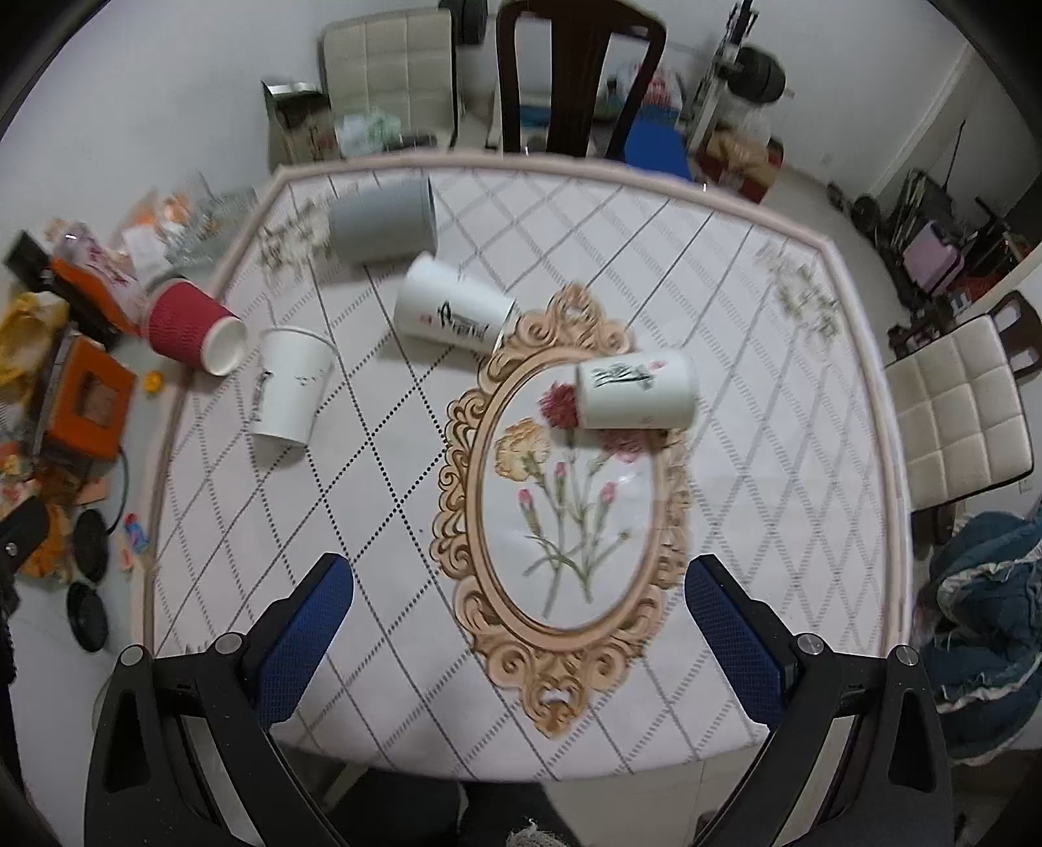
Question: How many inches is the short white cup from the camera along each axis? The axes are x right, y up, z forward; give signed x, y, z.
Answer: (3.5, 1.3, 11.4)

Question: Provide the 3D position vector of the oval medallion in the camera's frame, axes x right, y up, z forward, in inches.
Answer: (1.6, -2.5, 12.4)

